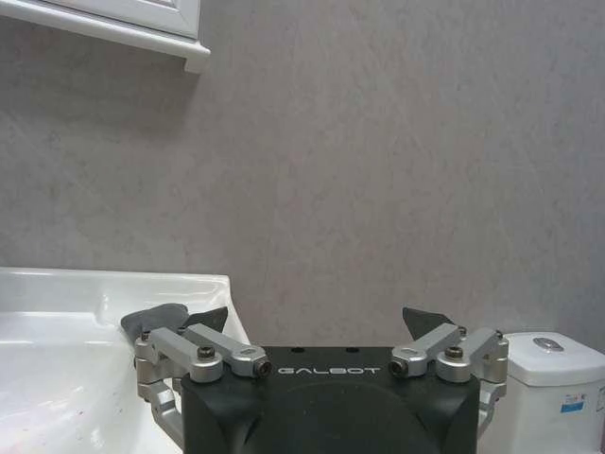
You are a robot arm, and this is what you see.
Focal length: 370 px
i need the depth for the washbasin at (57, 313)
(Unit: cm) Tell me briefly.
Approximately 61 cm.

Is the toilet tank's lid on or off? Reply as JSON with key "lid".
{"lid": "on"}

camera to pixel (309, 51) distance pls
(Unit: cm) Tell me briefly.
It's roughly 70 cm from the lens.

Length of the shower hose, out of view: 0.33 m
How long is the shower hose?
The shower hose is 0.33 m long.

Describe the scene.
A black and silver robot gripper is in the foreground of what looks like a bathroom, facing a plain grey wall. A glossy white basin is on the left with a grey cloth-like item at its edge, and a white toilet tank is on the right. Part of a white cabinet shows at the top left.

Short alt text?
Robot gripper in a bathroom

